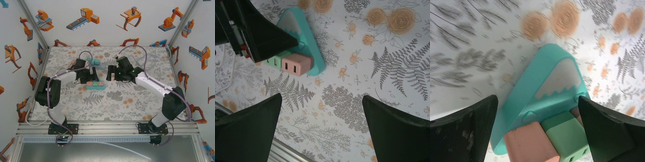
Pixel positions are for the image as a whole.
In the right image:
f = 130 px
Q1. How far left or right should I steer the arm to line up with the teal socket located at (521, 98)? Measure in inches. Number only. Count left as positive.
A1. 0.6

